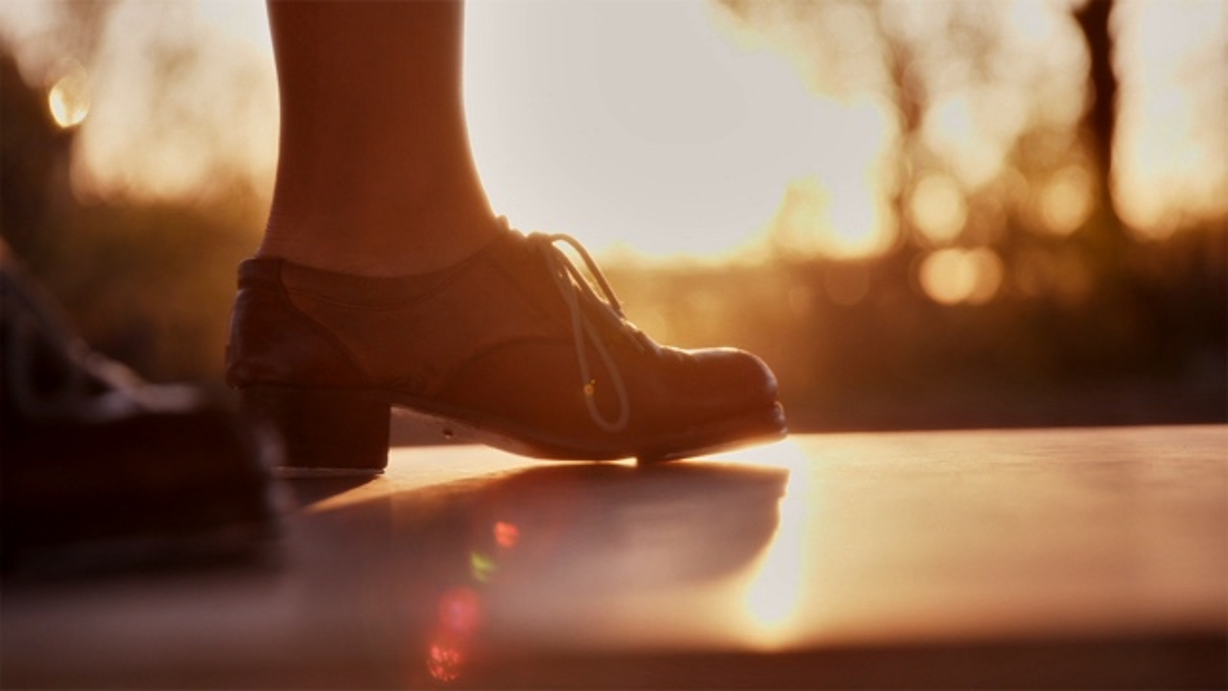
depth to the shoe sole @ <367, 421>: 104 centimetres
larger in reality the shoe laces bow @ <588, 323> or the shoe sole @ <367, 421>: the shoe sole
the shoe heel @ <323, 428> longest visible dimension: 7 centimetres
the shoe heel @ <323, 428> distance from the shoe sole @ <367, 421>: 2 centimetres
